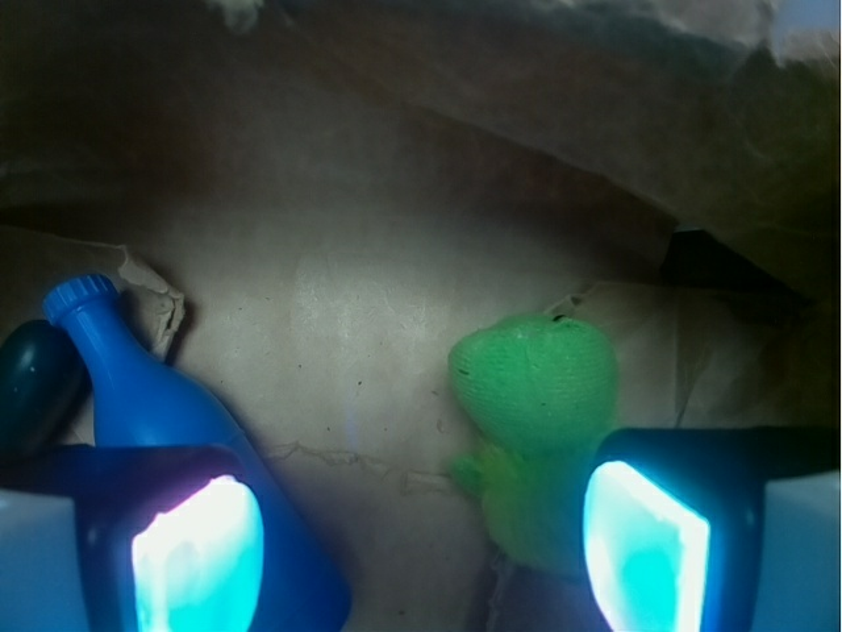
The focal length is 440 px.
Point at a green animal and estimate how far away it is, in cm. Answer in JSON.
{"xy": [533, 378], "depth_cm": 8.9}
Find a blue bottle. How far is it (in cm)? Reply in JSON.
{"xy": [148, 404], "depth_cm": 10.1}
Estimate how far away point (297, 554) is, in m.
0.104
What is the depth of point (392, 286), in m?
0.133
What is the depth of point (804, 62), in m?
0.041
